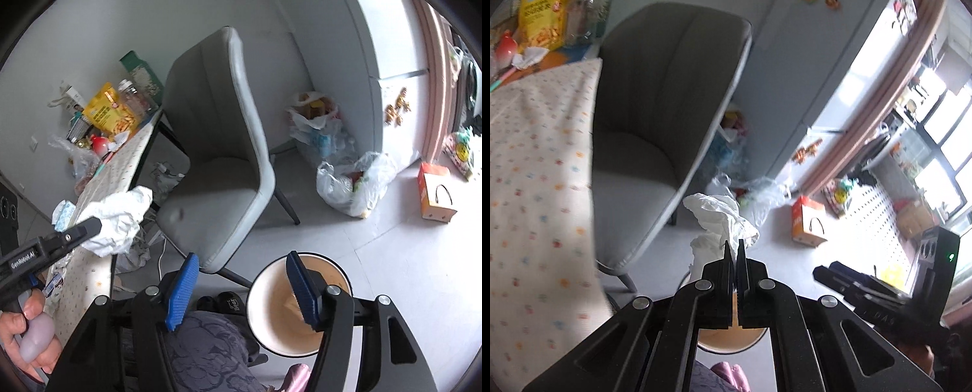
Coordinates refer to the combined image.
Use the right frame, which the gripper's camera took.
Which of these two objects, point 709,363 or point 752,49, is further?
point 752,49

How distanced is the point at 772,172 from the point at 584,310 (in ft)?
3.161

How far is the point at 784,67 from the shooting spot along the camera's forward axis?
29.01 inches

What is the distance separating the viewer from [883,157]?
208.8 cm

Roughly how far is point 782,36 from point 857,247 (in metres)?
1.470

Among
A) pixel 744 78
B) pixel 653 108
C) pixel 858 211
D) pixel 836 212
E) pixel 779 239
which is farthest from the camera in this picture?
pixel 858 211

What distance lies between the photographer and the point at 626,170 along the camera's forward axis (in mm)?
515

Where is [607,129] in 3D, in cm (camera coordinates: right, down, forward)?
(-43.2, -23.4, 57.7)

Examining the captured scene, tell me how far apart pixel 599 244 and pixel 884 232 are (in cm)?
219.2

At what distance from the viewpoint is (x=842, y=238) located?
1.279 meters

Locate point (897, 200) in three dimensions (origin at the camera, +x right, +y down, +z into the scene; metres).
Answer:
(2.198, 0.062, 1.949)

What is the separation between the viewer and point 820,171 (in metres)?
1.194

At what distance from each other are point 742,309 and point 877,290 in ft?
0.668

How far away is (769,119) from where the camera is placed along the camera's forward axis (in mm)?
909

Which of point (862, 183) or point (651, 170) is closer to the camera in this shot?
point (651, 170)

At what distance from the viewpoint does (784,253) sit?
1.057 m

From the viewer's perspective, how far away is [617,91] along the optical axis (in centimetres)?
49.7

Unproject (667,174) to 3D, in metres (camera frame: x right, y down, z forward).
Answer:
(-0.184, -0.062, 0.558)

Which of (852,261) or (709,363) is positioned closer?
(709,363)

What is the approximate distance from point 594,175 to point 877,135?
5.460 ft

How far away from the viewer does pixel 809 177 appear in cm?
125.1

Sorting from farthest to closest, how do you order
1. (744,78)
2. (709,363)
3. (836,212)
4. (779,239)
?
(836,212)
(779,239)
(744,78)
(709,363)

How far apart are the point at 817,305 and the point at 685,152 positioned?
0.503m
